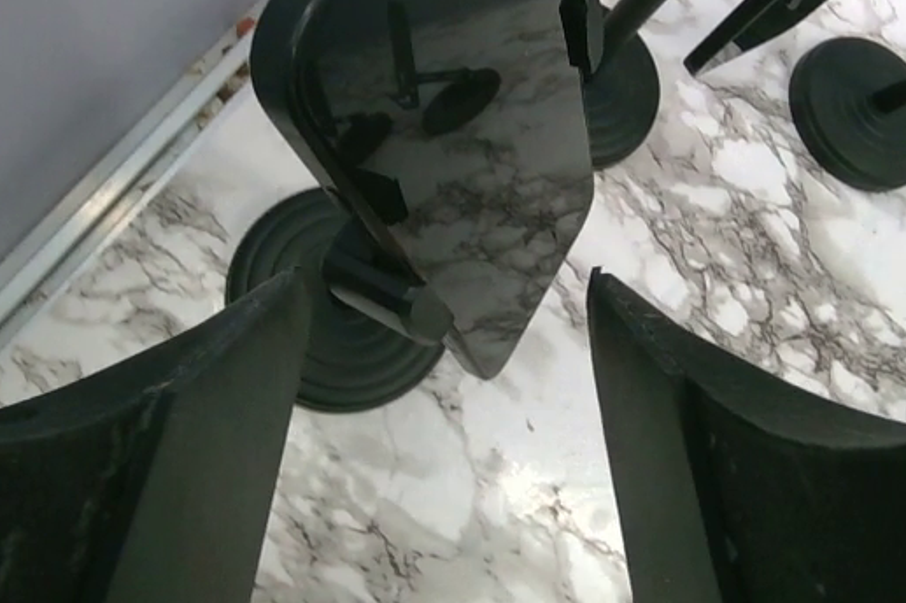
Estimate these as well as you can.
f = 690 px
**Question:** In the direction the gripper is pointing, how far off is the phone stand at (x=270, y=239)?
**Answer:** 11.9 cm.

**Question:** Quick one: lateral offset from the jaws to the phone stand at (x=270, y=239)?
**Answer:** Left by 9.3 cm.

